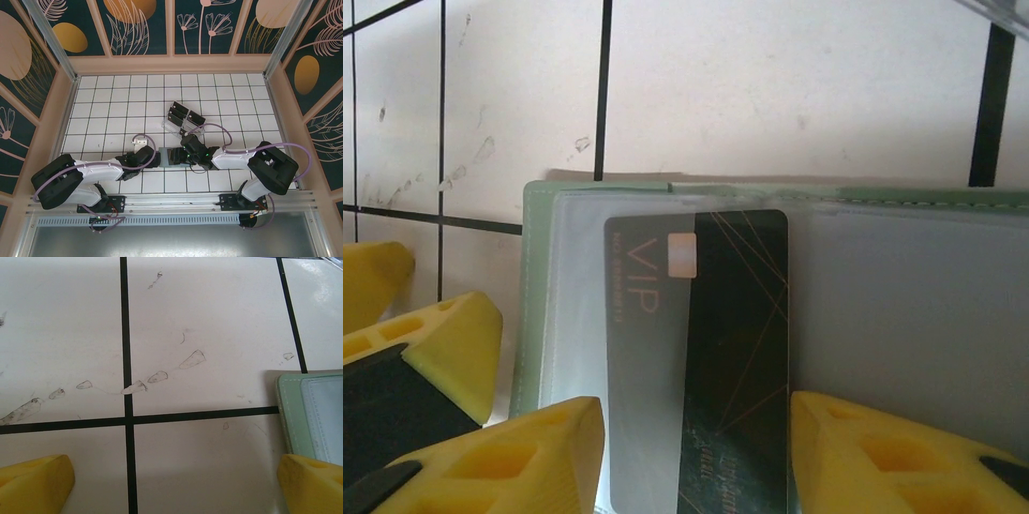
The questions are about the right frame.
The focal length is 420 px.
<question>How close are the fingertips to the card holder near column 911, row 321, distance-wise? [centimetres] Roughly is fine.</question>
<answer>5 centimetres</answer>
